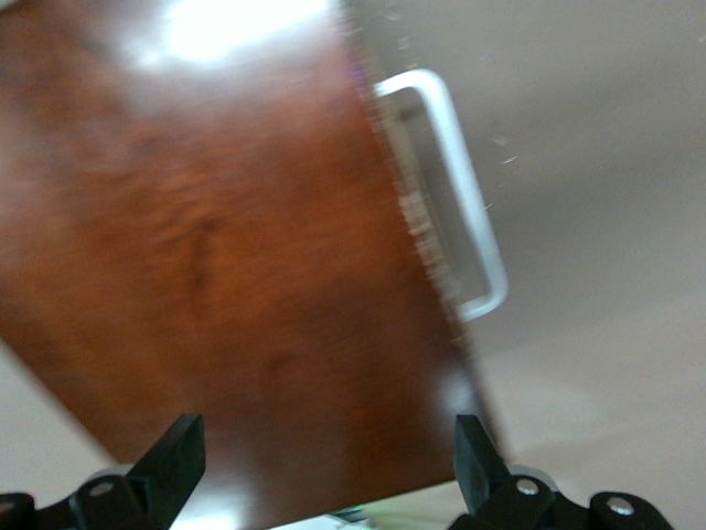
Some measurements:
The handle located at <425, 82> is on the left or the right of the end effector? Right
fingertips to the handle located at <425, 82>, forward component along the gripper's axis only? 0.233 m
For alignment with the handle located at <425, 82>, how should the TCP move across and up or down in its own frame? Right: 0.071 m, then up: 0.209 m
